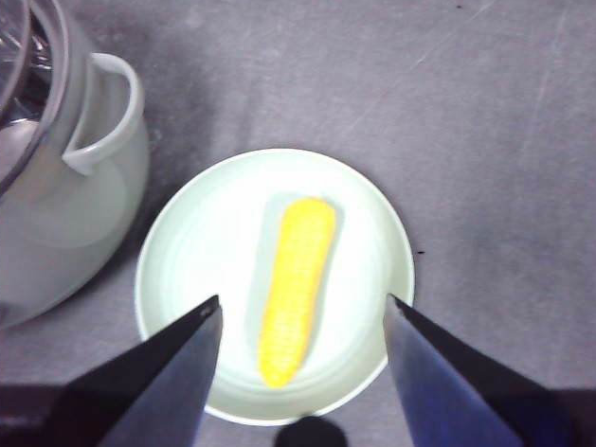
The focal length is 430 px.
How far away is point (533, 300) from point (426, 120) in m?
0.166

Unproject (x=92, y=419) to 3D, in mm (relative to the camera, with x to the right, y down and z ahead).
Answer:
(-30, 29, 64)

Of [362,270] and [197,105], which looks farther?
[197,105]

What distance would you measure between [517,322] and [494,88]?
0.651 ft

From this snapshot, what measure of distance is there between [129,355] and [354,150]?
295mm

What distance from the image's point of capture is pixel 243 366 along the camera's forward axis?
12.13 inches

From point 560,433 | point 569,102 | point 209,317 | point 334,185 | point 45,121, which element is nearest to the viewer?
point 560,433

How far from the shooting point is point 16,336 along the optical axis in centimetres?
32.7

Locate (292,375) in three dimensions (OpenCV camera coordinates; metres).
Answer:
(-0.004, 0.100, 0.282)

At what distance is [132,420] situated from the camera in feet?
0.247

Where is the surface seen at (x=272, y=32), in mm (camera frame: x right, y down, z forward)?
(-24, -180, 404)

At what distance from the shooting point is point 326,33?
40.0cm

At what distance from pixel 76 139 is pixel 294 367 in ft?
0.620

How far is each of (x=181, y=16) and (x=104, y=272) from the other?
0.833 ft

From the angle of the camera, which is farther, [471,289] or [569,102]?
[569,102]

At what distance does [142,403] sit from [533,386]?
7.3 cm

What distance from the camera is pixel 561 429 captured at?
0.057m

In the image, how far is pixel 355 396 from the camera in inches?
11.81

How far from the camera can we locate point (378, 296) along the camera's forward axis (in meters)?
0.315

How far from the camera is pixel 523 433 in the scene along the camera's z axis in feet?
0.214

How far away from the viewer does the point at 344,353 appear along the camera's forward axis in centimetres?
30.4

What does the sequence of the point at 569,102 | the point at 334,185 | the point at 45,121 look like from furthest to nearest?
the point at 569,102, the point at 334,185, the point at 45,121
